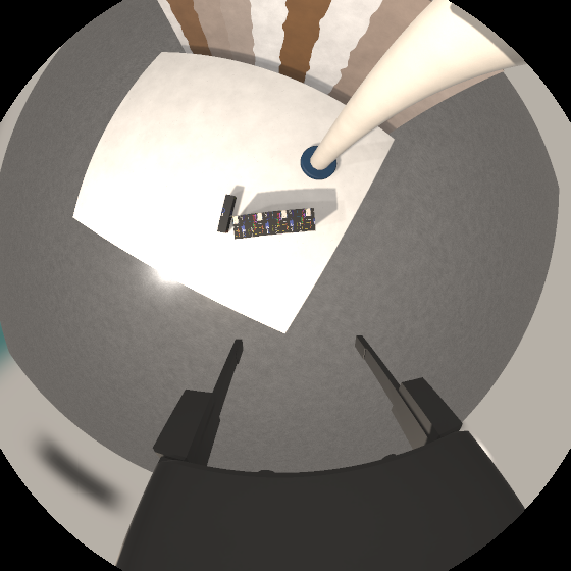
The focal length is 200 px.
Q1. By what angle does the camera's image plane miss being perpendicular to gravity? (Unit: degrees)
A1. 17

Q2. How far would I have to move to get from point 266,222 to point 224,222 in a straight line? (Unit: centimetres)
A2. 10.7

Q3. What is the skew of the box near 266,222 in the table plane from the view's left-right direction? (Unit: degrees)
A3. 5

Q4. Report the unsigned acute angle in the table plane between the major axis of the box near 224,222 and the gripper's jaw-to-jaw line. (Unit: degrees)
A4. 75

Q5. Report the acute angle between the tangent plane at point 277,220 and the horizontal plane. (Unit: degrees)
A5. 0

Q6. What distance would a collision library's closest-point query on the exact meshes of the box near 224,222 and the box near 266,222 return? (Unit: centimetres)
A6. 1.4

